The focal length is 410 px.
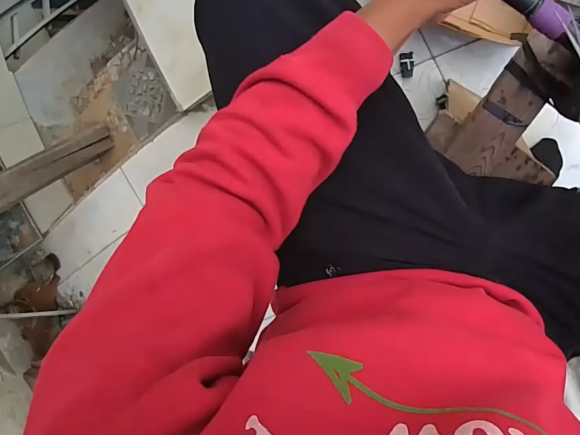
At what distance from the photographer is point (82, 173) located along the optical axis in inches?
48.50

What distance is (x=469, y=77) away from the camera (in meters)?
0.747

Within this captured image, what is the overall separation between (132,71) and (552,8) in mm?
1089

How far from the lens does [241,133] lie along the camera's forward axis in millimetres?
325

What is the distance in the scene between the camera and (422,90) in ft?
2.497

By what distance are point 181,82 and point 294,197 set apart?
0.629 m

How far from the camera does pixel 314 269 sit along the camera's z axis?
42.3 cm

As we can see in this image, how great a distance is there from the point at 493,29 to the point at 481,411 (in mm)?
762

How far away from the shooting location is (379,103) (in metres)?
0.395

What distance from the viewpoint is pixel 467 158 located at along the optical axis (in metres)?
0.481

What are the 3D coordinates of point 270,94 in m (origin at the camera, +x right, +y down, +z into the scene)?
(-0.019, -0.102, 0.326)

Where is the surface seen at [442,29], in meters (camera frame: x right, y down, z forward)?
(0.292, -0.392, 0.720)

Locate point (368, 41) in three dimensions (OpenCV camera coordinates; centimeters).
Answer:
(5.8, -14.5, 30.4)

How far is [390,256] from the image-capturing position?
0.413m

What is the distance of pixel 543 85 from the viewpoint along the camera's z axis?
396 millimetres
